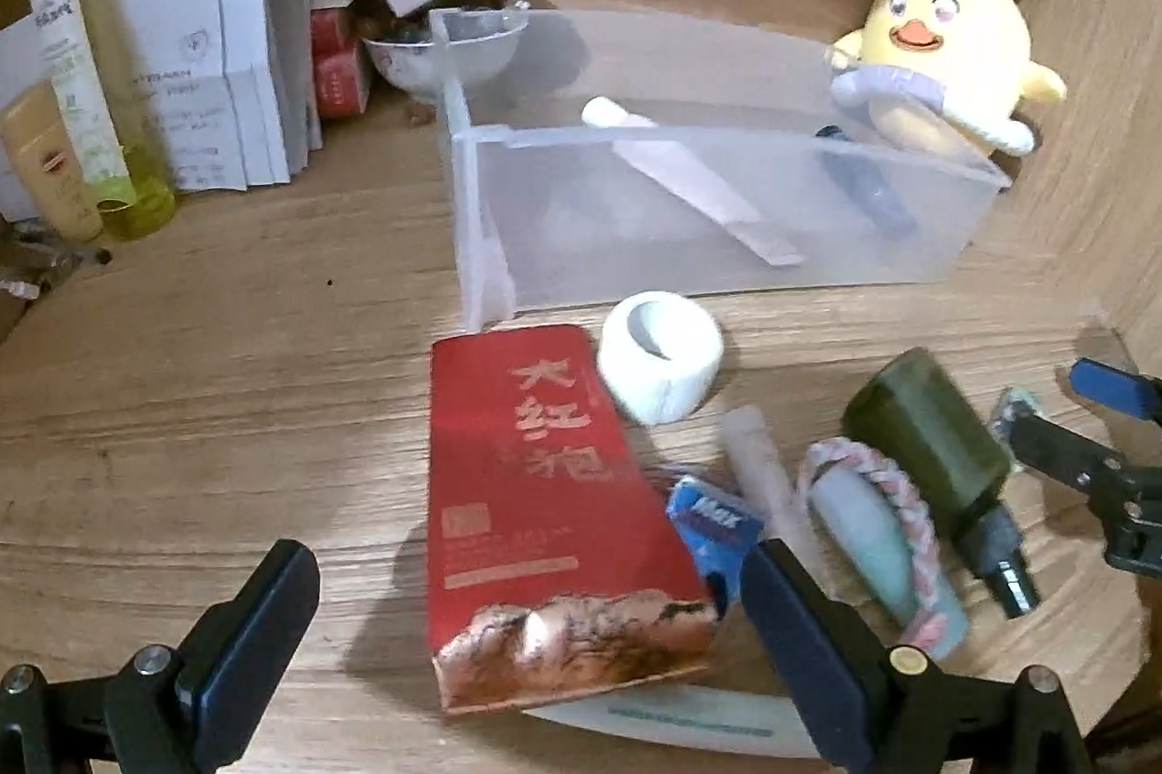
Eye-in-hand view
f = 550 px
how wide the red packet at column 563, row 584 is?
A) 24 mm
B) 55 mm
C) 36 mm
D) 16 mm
B
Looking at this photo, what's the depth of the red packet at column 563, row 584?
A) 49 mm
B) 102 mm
B
